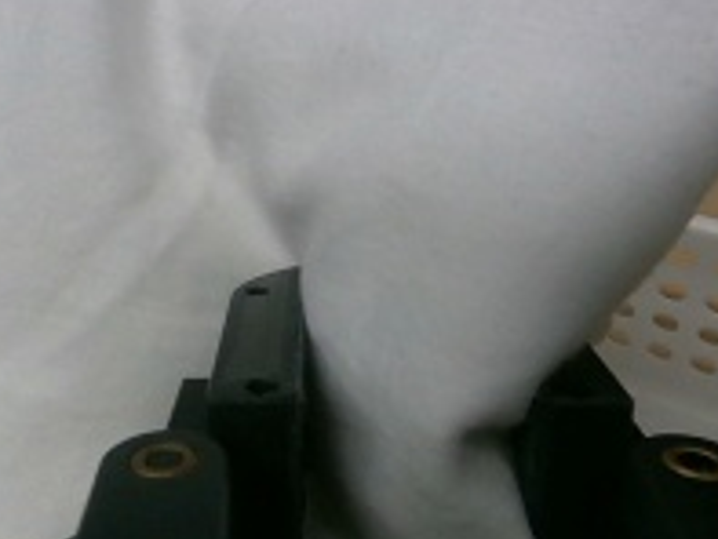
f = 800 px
Pixel x=38, y=132 has a depth from the camera of 13.1 cm.
Measured from the camera, pixel x=373, y=366 is 8.6 cm away.
For pixel x=63, y=409 versus pixel x=701, y=515, the deeper object is pixel x=63, y=409.
